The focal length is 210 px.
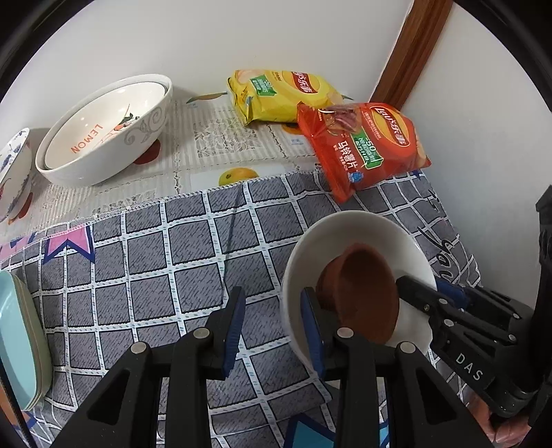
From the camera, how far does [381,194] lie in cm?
23.5

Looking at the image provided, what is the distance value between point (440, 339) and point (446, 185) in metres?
0.42

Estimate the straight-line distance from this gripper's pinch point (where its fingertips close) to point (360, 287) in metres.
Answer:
0.06

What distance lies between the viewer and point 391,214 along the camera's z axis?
226 millimetres

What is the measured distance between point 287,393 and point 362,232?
134 mm

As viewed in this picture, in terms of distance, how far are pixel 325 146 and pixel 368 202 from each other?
0.08 meters

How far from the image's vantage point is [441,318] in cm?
9.2

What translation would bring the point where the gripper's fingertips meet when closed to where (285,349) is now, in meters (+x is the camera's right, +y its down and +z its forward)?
(0.010, 0.049, 0.016)

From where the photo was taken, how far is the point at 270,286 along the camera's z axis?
0.552 ft

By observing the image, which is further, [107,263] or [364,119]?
[364,119]

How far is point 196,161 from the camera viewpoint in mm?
214

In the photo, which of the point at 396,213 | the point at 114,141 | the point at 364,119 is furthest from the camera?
the point at 396,213

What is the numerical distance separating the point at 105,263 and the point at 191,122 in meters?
0.21

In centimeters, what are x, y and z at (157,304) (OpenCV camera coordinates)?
(-9.1, 5.1, 14.5)

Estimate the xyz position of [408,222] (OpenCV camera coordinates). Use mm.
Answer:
(167, -21, 223)

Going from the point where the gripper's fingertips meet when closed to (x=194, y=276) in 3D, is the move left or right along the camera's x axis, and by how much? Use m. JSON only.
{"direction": "left", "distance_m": 0.062}

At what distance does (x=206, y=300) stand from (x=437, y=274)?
0.24 meters

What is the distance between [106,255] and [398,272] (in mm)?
254

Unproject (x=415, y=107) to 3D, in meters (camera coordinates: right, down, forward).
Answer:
(0.320, -0.297, 0.325)

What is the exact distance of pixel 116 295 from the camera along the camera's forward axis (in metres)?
0.14

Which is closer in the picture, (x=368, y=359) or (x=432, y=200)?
(x=368, y=359)

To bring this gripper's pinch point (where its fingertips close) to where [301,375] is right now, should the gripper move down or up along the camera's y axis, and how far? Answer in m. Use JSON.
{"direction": "down", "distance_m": 0.069}

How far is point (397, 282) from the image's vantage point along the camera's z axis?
0.473 feet

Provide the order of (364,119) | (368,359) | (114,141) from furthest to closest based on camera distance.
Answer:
(364,119)
(114,141)
(368,359)

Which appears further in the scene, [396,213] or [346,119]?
[396,213]

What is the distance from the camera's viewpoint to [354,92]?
1.211 ft

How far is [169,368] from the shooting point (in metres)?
0.06
